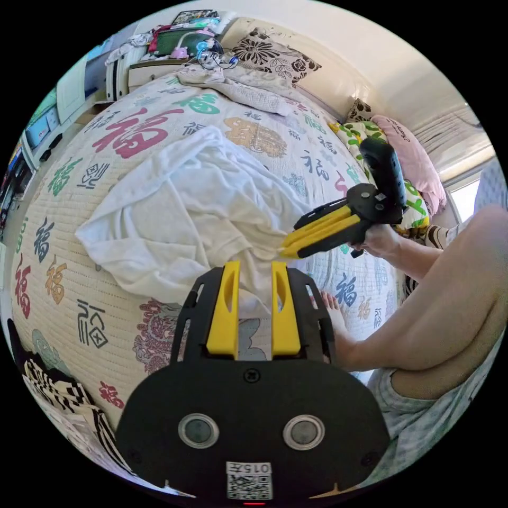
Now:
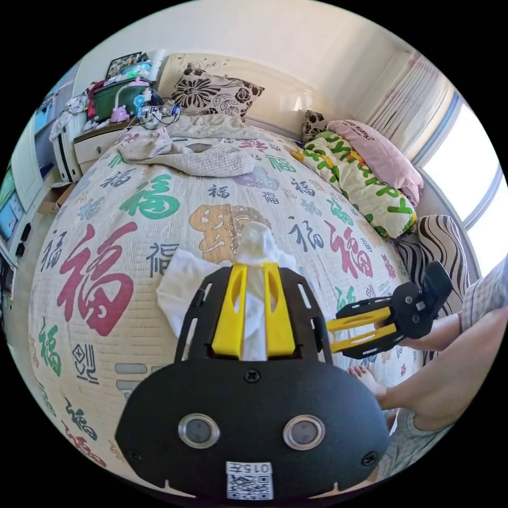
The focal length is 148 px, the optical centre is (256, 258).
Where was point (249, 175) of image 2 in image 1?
[282, 117]
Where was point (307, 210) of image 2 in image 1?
[323, 156]
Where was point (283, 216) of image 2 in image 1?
[300, 147]
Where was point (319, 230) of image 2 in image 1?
[328, 171]
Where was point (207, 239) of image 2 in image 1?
[233, 132]
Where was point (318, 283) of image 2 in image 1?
[313, 194]
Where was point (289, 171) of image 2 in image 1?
[319, 131]
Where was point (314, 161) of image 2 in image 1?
[347, 136]
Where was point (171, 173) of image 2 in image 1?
[219, 96]
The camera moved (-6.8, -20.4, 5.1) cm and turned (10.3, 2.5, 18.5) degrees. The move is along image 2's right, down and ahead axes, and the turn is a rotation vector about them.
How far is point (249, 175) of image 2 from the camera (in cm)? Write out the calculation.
Same point in image 1: (282, 117)
Lens distortion: too large to triangulate
Depth by eye ≈ 51.3 cm
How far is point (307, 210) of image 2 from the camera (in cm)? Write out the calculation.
Same point in image 1: (323, 156)
Lens distortion: too large to triangulate
Depth by eye ≈ 50.6 cm
